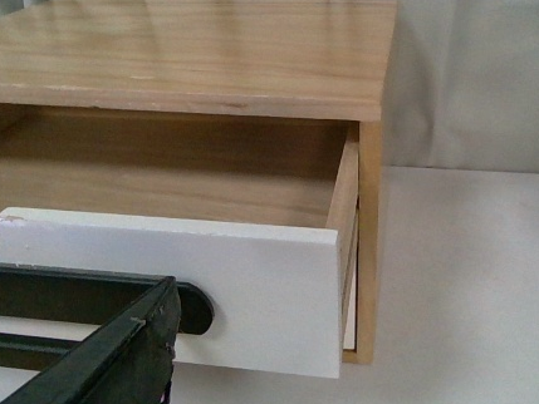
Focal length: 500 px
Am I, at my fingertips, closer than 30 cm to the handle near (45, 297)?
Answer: Yes.
